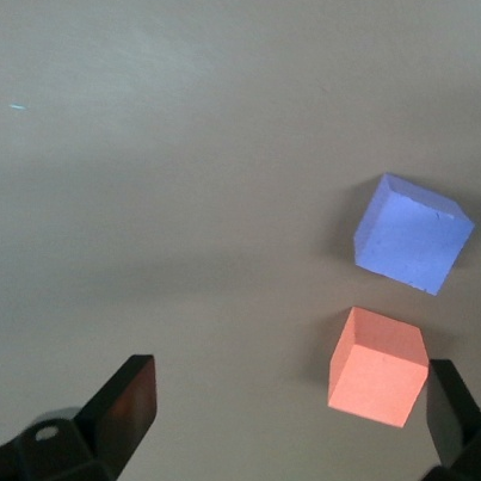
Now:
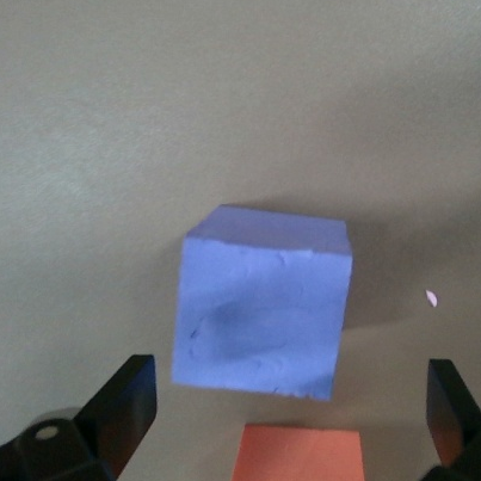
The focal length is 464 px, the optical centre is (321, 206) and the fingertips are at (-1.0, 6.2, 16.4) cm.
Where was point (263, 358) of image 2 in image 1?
[409, 265]
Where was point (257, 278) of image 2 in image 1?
[422, 222]
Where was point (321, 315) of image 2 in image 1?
[447, 250]
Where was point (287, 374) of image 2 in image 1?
[417, 276]
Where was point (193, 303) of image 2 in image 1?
[383, 226]
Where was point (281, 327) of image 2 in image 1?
[425, 251]
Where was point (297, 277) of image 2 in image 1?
[443, 227]
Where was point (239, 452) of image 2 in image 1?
[348, 320]
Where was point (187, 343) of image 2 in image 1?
[373, 246]
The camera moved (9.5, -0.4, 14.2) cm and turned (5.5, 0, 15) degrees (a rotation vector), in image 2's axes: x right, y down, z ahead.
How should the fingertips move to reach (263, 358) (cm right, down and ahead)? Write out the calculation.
Same point in image 1: (409, 265)
Lens distortion: small
With the camera's turn undone = (409, 265) rotated by (-5.5, 0, -15) degrees = (429, 285)
Disparity in x = 429 - 263 = 166 px
Pixels from centre = 429 - 321 = 108 px
Depth = (focal length · move right - pixels from centre · move ahead) / disparity = (464 · 9.5 - 108 · 14.2) / 166 = (4408 - 1533.6) / 166 = 2874.4 / 166 = 17.3 cm
Right of the camera = (x - centre x) · depth / focal length = (263 - 321) · 17.3 / 464 = -2.2 cm
Down from the camera = (y - centre y) · depth / focal length = (358 - 206) · 17.3 / 464 = 5.7 cm
From the fingertips = (right, down, depth) - fingertips = (-2.2, 5.7, 17.3) - (-1.0, 6.2, 16.4) = (-1.2, -0.5, 0.9) cm
Between the fingers? maybe
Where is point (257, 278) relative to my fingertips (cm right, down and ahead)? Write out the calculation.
Same point in image 1: (422, 222)
Lens distortion: small
With the camera's turn undone = (422, 222) rotated by (-5.5, 0, -15) degrees = (429, 239)
Disparity in x = 429 - 257 = 172 px
Pixels from centre = 429 - 321 = 108 px
Depth = (focal length · move right - pixels from centre · move ahead) / disparity = (464 · 9.5 - 108 · 14.2) / 172 = (4408 - 1533.6) / 172 = 2874.4 / 172 = 16.7 cm
Right of the camera = (x - centre x) · depth / focal length = (257 - 321) · 16.7 / 464 = -2.3 cm
Down from the camera = (y - centre y) · depth / focal length = (278 - 206) · 16.7 / 464 = 2.6 cm
From the fingertips = (right, down, depth) - fingertips = (-2.3, 2.6, 16.7) - (-1.0, 6.2, 16.4) = (-1.3, -3.6, 0.3) cm
Between the fingers? no
